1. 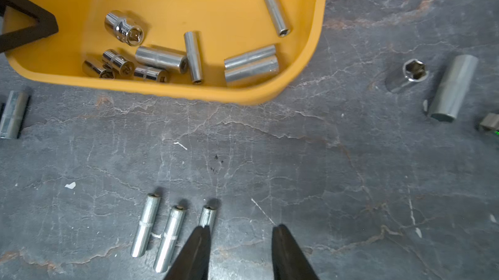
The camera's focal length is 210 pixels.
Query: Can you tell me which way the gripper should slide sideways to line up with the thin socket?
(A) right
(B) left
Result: (A) right
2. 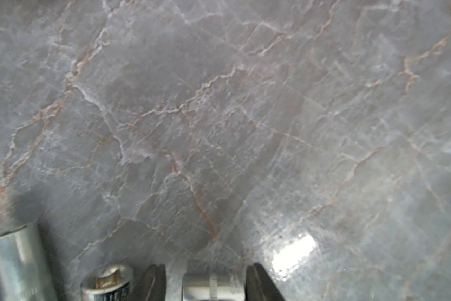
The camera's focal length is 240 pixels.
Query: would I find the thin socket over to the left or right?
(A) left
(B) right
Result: (A) left
